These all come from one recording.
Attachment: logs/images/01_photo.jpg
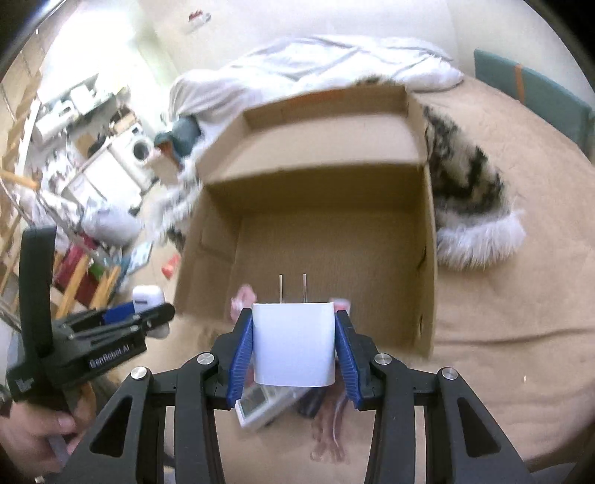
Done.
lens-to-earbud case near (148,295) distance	18 cm
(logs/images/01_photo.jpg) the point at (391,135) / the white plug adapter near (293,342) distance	25 cm
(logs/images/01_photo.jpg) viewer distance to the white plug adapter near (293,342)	11 cm
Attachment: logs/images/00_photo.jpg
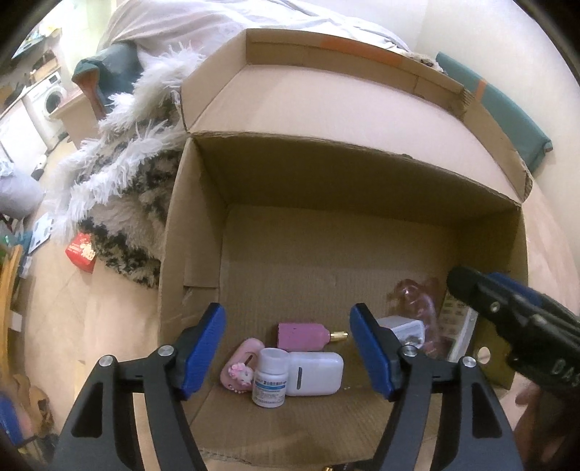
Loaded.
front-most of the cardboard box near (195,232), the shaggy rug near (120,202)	the cardboard box
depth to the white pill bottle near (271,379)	15 cm
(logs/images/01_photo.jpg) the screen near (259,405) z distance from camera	21 cm
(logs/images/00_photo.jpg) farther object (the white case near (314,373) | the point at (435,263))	the point at (435,263)
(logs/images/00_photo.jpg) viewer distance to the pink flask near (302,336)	17 cm
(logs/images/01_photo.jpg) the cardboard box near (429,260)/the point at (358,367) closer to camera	the point at (358,367)
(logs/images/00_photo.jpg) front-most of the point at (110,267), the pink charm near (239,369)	the pink charm near (239,369)
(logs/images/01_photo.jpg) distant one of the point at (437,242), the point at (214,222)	the point at (214,222)
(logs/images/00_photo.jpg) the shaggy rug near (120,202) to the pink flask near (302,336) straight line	20 cm
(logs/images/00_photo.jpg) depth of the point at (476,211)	15 cm
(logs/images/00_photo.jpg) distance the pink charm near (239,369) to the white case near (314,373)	6 cm
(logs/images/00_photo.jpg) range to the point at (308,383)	16 cm
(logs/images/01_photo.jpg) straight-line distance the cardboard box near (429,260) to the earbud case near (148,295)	25 cm
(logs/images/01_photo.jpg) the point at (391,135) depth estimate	23 cm
